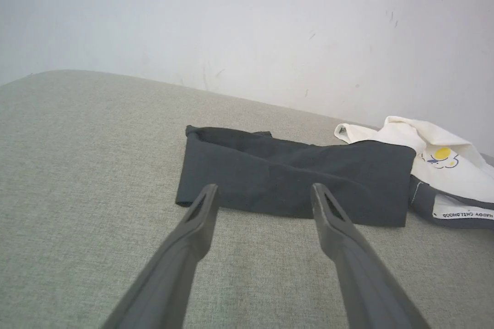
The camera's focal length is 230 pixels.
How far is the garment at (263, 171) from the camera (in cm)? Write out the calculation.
Actual size ≈ 22.5 cm
Edge pixels: (183, 163), (408, 186)
Size in the image = sqrt((408 - 183)^2 + (186 - 163)^2) = 226 px
Depth = focal length * actual size / size in the image = 230 * 22.5 / 226 = 22.9 cm
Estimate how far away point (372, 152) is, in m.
0.26
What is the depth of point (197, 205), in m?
0.09
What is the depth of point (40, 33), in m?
0.48
